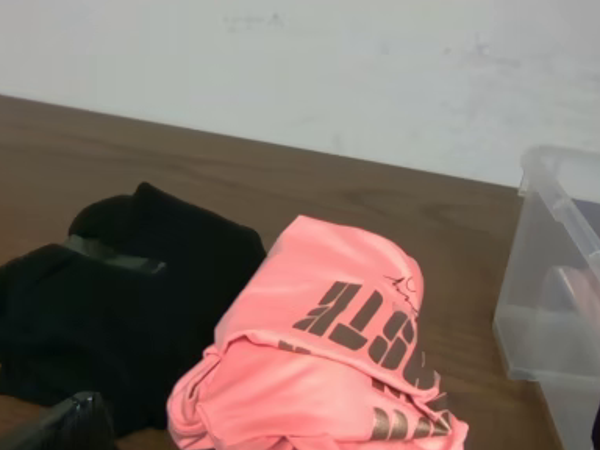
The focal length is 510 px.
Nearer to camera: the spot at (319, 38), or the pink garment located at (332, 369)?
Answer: pink garment located at (332, 369)
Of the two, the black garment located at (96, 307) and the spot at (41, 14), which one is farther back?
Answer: spot at (41, 14)
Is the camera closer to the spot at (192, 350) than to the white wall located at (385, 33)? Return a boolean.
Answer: True
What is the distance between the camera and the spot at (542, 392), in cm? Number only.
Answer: 32
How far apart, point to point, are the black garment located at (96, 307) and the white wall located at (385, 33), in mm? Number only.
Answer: 401
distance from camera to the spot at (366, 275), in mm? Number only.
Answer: 334
